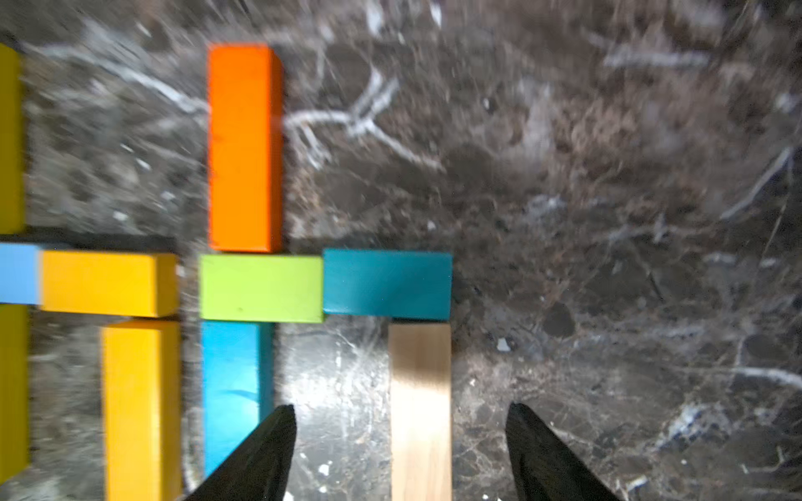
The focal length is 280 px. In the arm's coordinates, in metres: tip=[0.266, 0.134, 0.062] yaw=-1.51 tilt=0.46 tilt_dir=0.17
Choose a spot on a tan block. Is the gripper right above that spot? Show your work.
Tan block: at (418, 391)
Where the gripper would land: (402, 369)
Offset right in the picture ≈ 0.007 m
Offset up in the picture ≈ -0.009 m
Picture right, in the arm's axes = (cos(yaw), sin(yaw)) = (cos(-1.51), sin(-1.51)) = (0.061, -0.998)
Picture up, in the arm's axes = (-sin(yaw), cos(yaw)) = (0.998, 0.061)
Move = offset right × picture right + offset up × picture up = 0.007 × (0.061, -0.998) + (-0.009) × (0.998, 0.061) = (-0.009, -0.008) m
Goal = tip + move = (0.266, 0.134) + (-0.009, -0.008) = (0.257, 0.126) m
Distance to move = √((-0.009)² + (-0.008)²) = 0.012 m
Lined up (within 0.02 m)? 0.012 < 0.02, so yes
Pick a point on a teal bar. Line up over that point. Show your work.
Teal bar: at (385, 282)
Where the gripper would land: (402, 369)
Offset right in the picture ≈ -0.009 m
Offset up in the picture ≈ 0.040 m
Picture right, in the arm's axes = (cos(yaw), sin(yaw)) = (cos(-1.51), sin(-1.51)) = (0.061, -0.998)
Picture up, in the arm's axes = (-sin(yaw), cos(yaw)) = (0.998, 0.061)
Move = offset right × picture right + offset up × picture up = -0.009 × (0.061, -0.998) + 0.040 × (0.998, 0.061) = (0.039, 0.011) m
Goal = tip + move = (0.266, 0.134) + (0.039, 0.011) = (0.305, 0.145) m
Distance to move = √(0.039² + 0.011²) = 0.041 m
Lined up before the move (within 0.02 m)? 0.041 ≥ 0.02, so no
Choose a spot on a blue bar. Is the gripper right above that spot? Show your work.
Blue bar: at (234, 391)
Where the gripper would land: (402, 369)
Offset right in the picture ≈ -0.083 m
Offset up in the picture ≈ -0.012 m
Picture right, in the arm's axes = (cos(yaw), sin(yaw)) = (cos(-1.51), sin(-1.51)) = (0.061, -0.998)
Picture up, in the arm's axes = (-sin(yaw), cos(yaw)) = (0.998, 0.061)
Move = offset right × picture right + offset up × picture up = -0.083 × (0.061, -0.998) + (-0.012) × (0.998, 0.061) = (-0.017, 0.082) m
Goal = tip + move = (0.266, 0.134) + (-0.017, 0.082) = (0.249, 0.216) m
Distance to move = √((-0.017)² + 0.082²) = 0.084 m
Lined up (within 0.02 m)? 0.084 ≥ 0.02, so no
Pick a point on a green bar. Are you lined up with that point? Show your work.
Green bar: at (260, 288)
Where the gripper would land: (402, 369)
Offset right in the picture ≈ -0.069 m
Offset up in the picture ≈ 0.036 m
Picture right, in the arm's axes = (cos(yaw), sin(yaw)) = (cos(-1.51), sin(-1.51)) = (0.061, -0.998)
Picture up, in the arm's axes = (-sin(yaw), cos(yaw)) = (0.998, 0.061)
Move = offset right × picture right + offset up × picture up = -0.069 × (0.061, -0.998) + 0.036 × (0.998, 0.061) = (0.032, 0.071) m
Goal = tip + move = (0.266, 0.134) + (0.032, 0.071) = (0.298, 0.205) m
Distance to move = √(0.032² + 0.071²) = 0.078 m
Lined up (within 0.02 m)? 0.078 ≥ 0.02, so no
